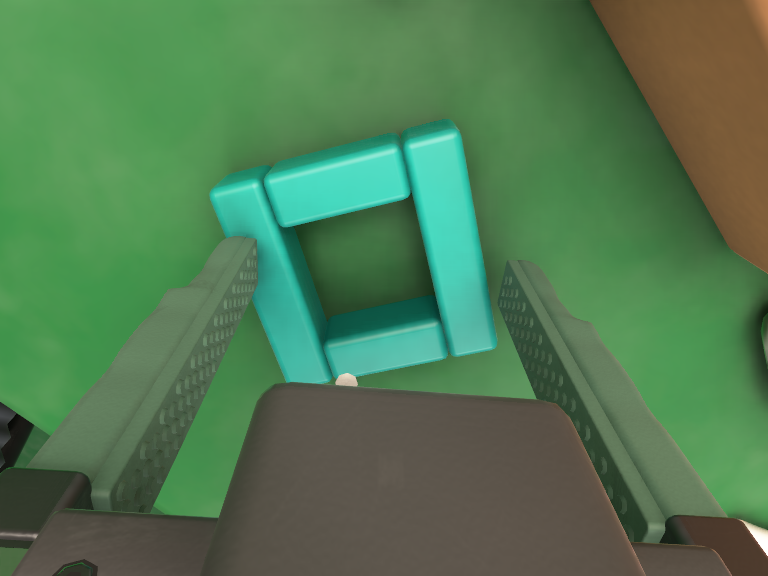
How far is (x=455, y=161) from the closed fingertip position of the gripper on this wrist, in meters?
0.043

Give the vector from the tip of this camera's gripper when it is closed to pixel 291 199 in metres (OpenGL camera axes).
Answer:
(-0.028, 0.022, 0.012)

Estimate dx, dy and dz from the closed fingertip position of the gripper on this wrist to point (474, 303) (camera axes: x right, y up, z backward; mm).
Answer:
(32, -11, -4)

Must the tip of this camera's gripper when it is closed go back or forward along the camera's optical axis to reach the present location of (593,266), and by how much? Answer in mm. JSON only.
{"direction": "forward", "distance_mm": 22}

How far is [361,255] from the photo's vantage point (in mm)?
189

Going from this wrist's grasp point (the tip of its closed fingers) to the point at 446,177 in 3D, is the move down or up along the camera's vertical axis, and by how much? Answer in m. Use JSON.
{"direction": "up", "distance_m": 0.028}

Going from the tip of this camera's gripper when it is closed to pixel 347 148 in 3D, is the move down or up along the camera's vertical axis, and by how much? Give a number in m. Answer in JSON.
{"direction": "up", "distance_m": 0.039}

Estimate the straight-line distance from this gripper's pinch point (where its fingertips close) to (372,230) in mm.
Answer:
22

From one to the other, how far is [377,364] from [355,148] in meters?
0.076

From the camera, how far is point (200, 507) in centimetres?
25.1

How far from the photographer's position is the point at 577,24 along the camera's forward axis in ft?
0.505

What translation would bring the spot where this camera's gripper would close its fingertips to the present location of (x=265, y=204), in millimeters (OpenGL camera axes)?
(-36, 21, 10)

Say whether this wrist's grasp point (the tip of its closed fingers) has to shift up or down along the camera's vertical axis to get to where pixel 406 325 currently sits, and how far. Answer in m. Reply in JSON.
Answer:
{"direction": "down", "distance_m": 0.019}

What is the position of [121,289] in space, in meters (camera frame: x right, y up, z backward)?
(-0.101, -0.001, -0.197)

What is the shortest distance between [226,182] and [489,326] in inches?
3.92

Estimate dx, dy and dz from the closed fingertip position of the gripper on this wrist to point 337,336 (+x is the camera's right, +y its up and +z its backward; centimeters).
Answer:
(-1.6, -2.3, -1.5)

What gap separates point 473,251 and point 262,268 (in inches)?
2.73

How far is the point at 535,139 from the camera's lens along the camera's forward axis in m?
0.169

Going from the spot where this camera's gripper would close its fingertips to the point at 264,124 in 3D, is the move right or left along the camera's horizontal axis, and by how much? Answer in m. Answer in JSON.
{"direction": "left", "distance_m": 0.039}

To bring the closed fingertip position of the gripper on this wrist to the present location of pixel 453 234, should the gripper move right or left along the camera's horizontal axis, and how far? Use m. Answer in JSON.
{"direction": "right", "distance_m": 0.023}
